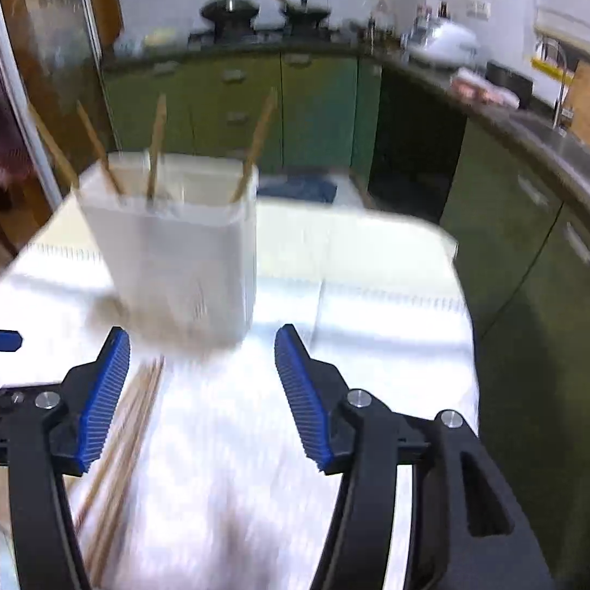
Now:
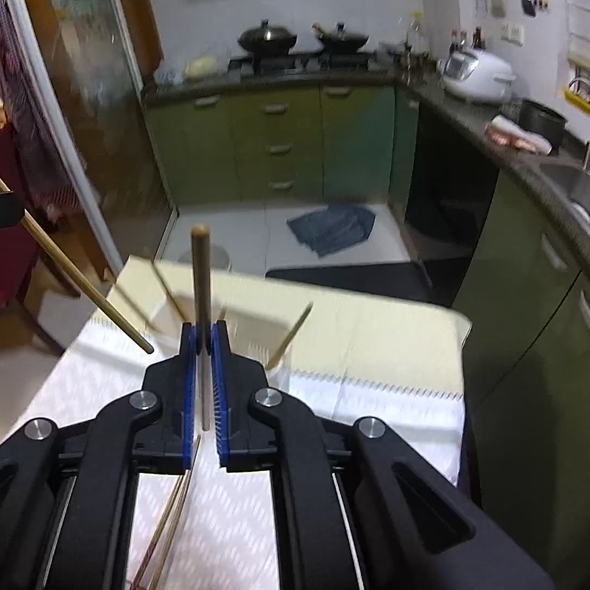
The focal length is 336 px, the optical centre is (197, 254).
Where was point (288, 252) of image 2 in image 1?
hidden
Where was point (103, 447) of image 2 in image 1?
on the gripper
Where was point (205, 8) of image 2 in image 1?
out of view
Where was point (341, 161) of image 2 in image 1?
[301, 131]
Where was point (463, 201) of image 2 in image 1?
[429, 157]
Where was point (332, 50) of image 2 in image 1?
[294, 23]
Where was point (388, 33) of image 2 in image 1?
[352, 11]
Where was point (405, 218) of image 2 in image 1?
[368, 190]
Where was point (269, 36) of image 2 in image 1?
[231, 6]
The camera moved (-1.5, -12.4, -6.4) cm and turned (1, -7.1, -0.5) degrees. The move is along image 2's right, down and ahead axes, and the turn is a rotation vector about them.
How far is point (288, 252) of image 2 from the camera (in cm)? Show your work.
Match in image 1: hidden, so can't triangulate
Estimated depth ≈ 166.6 cm
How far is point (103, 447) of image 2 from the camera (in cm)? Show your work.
Match in image 1: it moves with the camera, so can't triangulate
Estimated depth ≈ 6.4 cm
